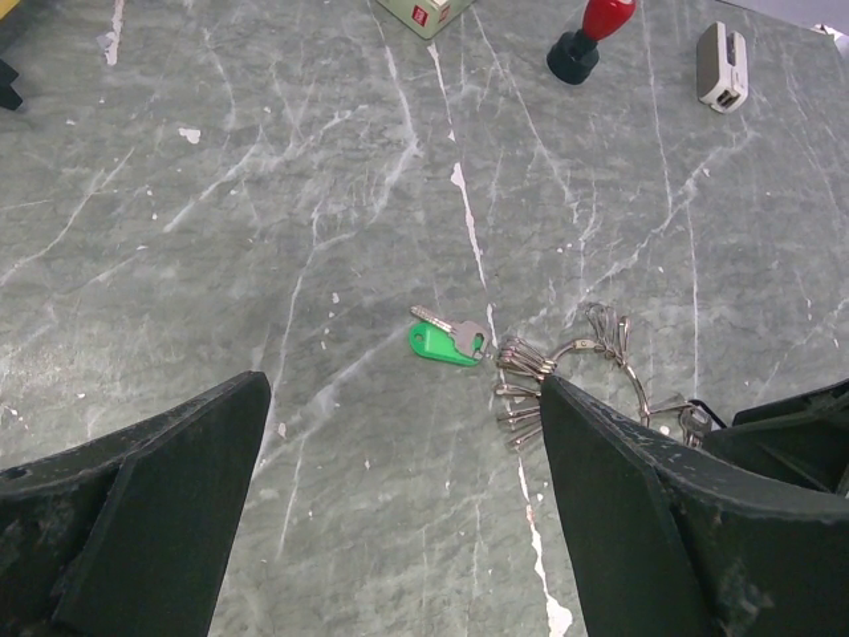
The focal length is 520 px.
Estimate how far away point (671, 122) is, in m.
0.490
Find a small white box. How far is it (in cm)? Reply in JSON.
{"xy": [434, 19], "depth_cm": 39.8}
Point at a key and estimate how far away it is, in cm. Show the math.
Position in the image: (464, 332)
Opposite edges: (412, 312), (487, 346)
Apparent size = √((487 − 412)² + (346 − 312)²) = 82 px
Real size ≈ 5.2 cm
Depth = focal length × real size ÷ apparent size = 520 × 5.2 ÷ 82 = 33.0 cm
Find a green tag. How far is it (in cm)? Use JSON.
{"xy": [431, 344], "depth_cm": 31.6}
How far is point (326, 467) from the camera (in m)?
0.273
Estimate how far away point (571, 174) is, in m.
0.417
